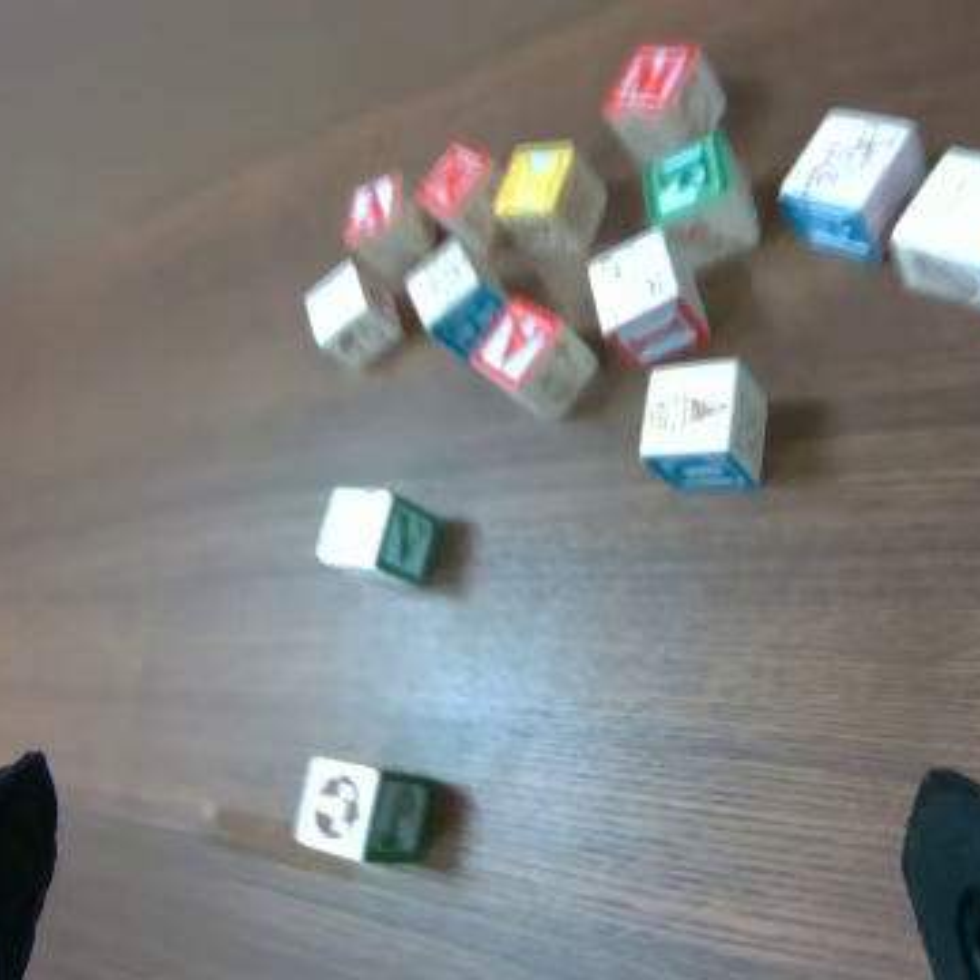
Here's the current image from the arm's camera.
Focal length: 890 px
If a robot asked for the leftmost of the green-faced cube at pixel column 698, row 189 and the blue-edged cube at pixel column 975, row 230 picked the green-faced cube at pixel column 698, row 189, did it make a mistake?
(A) yes
(B) no
(B) no
If you traced a finger across the picture starting from its left side, would it hit the blue-edged cube at pixel column 975, row 230 after the red-faced cube at pixel column 668, row 96?
(A) yes
(B) no
(A) yes
Once the photo is flipped left to right, which side of the frame holds the green-faced cube at pixel column 698, row 189, right or left?
(A) left
(B) right
(A) left
If the red-faced cube at pixel column 668, row 96 switched sides relative to the gripper, would it end up on the camera's right?
(A) no
(B) yes
(A) no
